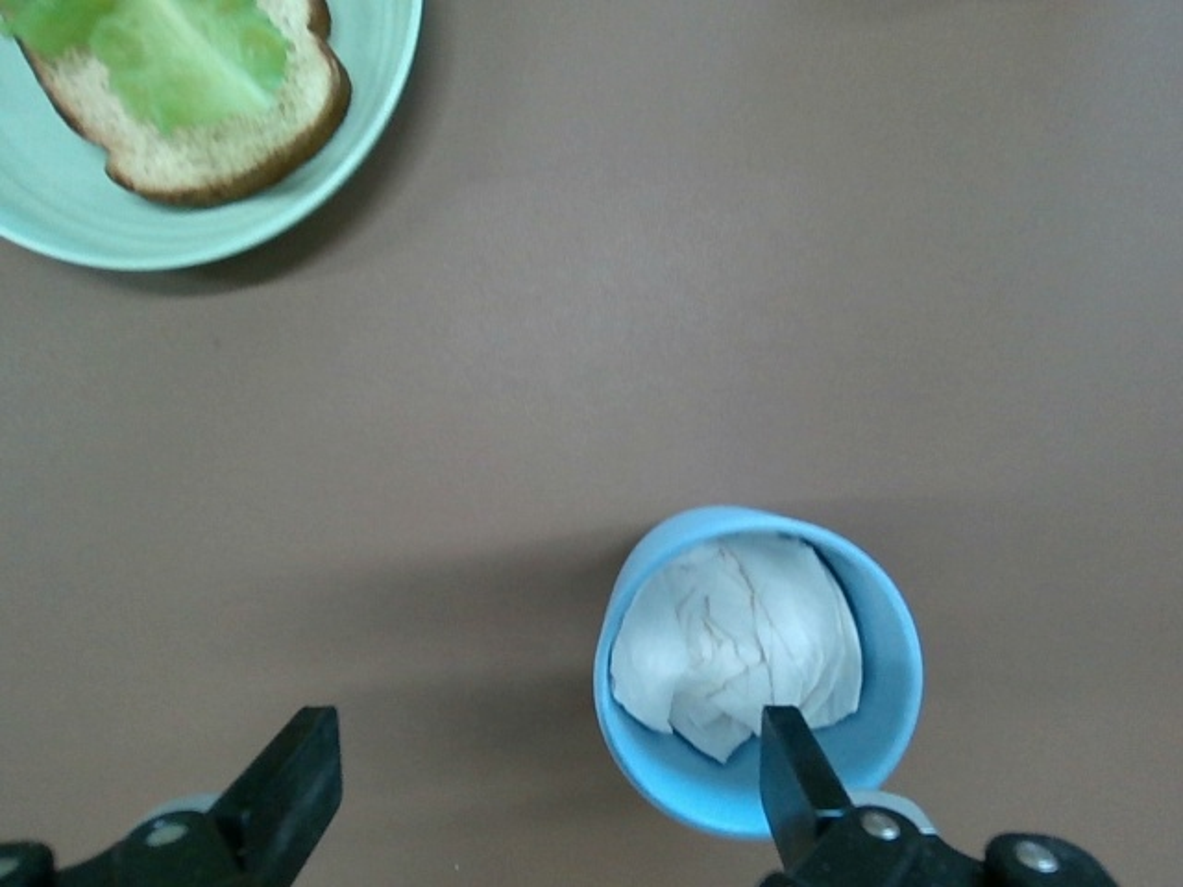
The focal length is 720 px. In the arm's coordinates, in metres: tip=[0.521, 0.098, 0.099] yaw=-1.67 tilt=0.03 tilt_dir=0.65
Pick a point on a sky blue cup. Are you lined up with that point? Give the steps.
Sky blue cup: pixel (708, 795)
Going straight down, the gripper lands at: (577, 595)
Gap right in the picture ≈ 0.039 m
Gap up in the picture ≈ -0.031 m
Picture right, in the arm's axes = (cos(yaw), sin(yaw)) = (cos(-1.67), sin(-1.67)) = (-0.099, -0.995)
Picture up, in the arm's axes = (-sin(yaw), cos(yaw)) = (0.995, -0.099)
Move = gap right × picture right + gap up × picture up = 0.039 × (-0.099, -0.995) + (-0.031) × (0.995, -0.099) = (-0.035, -0.036) m
Goal = tip + move = (0.521, 0.098) + (-0.035, -0.036) = (0.486, 0.062) m
Distance to move = √((-0.035)² + (-0.036)²) = 0.050 m
Lined up (within 0.02 m)? 0.050 ≥ 0.02, so no
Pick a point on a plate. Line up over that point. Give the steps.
Plate: pixel (63, 211)
Going straight down, the gripper lands at: (577, 595)
Gap right in the picture ≈ -0.183 m
Gap up in the picture ≈ 0.148 m
Picture right, in the arm's axes = (cos(yaw), sin(yaw)) = (cos(-1.67), sin(-1.67)) = (-0.099, -0.995)
Picture up, in the arm's axes = (-sin(yaw), cos(yaw)) = (0.995, -0.099)
Move = gap right × picture right + gap up × picture up = -0.183 × (-0.099, -0.995) + 0.148 × (0.995, -0.099) = (0.165, 0.167) m
Goal = tip + move = (0.521, 0.098) + (0.165, 0.167) = (0.686, 0.265) m
Distance to move = √(0.165² + 0.167²) = 0.235 m
Lined up before moving (within 0.02 m)? 0.235 ≥ 0.02, so no
